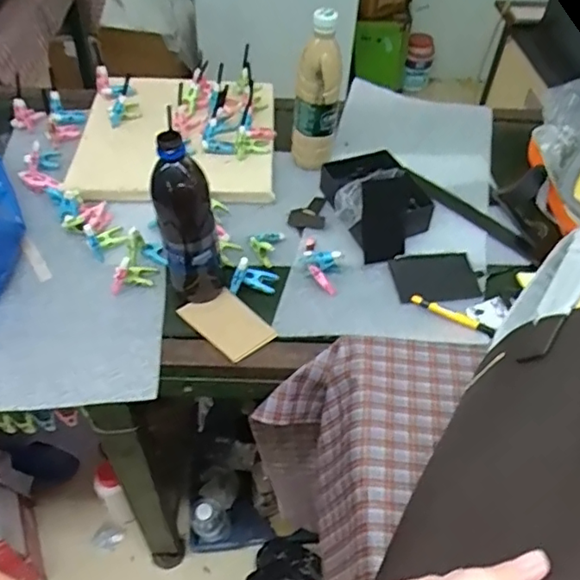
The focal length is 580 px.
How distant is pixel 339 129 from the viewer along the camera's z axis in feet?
3.16

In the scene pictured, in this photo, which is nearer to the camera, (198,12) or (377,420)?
(377,420)

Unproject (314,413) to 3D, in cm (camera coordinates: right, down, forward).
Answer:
(2.9, 14.7, 69.0)

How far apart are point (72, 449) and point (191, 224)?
75.8 cm

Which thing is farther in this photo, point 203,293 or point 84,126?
point 84,126

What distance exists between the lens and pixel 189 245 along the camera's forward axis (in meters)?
0.66

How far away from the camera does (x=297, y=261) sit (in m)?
0.76

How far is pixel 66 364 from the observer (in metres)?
0.64

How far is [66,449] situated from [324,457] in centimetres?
76.6

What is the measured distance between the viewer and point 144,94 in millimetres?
980

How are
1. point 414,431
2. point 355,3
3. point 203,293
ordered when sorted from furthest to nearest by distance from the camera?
point 355,3, point 203,293, point 414,431

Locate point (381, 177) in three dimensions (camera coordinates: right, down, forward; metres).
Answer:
(0.120, -0.148, 0.759)

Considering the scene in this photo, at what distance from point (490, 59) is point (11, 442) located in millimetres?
1623

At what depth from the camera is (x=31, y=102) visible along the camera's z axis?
102.7cm

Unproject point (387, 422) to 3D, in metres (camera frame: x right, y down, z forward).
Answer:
(0.099, 0.134, 0.586)

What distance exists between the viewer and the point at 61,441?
3.901 ft

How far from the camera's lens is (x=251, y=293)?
0.73 m

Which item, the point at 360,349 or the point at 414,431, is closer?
the point at 414,431

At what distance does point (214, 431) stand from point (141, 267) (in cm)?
75.5

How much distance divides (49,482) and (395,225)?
94.9 centimetres

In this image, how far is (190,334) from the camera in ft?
2.30

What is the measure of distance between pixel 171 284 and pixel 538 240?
0.54 meters

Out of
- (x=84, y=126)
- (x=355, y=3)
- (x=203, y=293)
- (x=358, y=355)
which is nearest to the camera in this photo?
(x=358, y=355)
